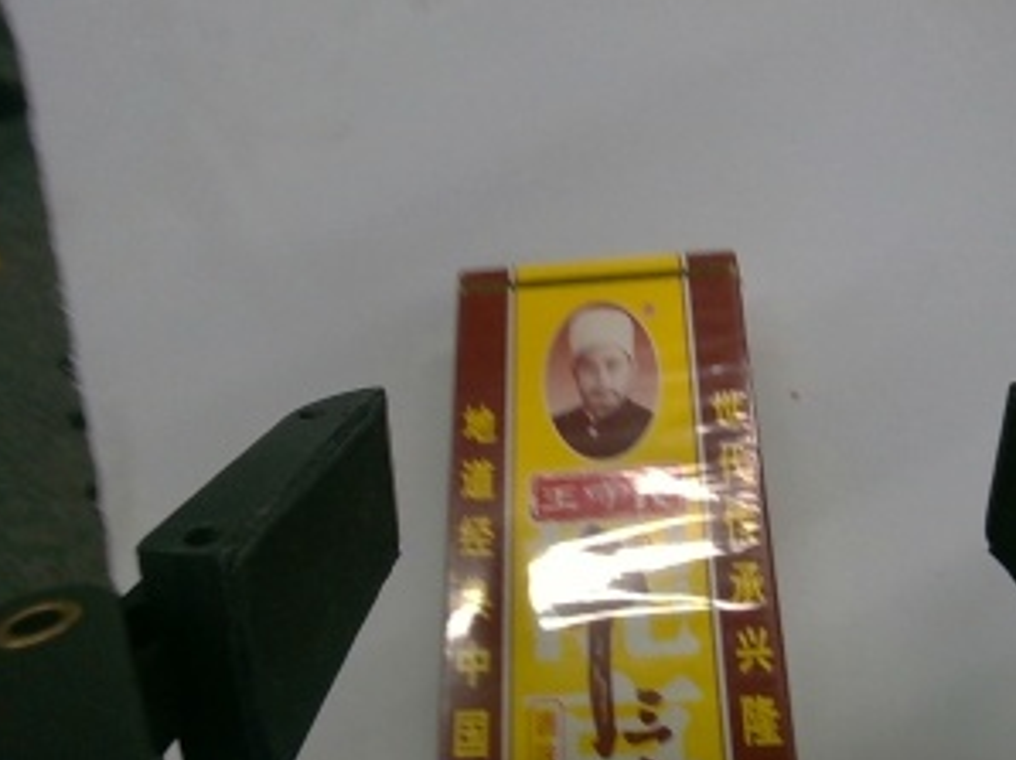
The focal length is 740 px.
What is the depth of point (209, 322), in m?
0.19
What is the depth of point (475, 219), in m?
0.19
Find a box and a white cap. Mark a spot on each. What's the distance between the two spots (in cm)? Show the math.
Box: pixel (615, 690), depth ≈ 12.3 cm
White cap: pixel (601, 325), depth ≈ 15.0 cm
Offset in the image plane ≈ 6.3 cm
Depth offset = 15.0 - 12.3 = 2.7 cm
Straight-line distance = √(offset in the image plane² + depth offset²) = √(6.3² + 2.7²) = 6.9 cm
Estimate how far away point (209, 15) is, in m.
0.23
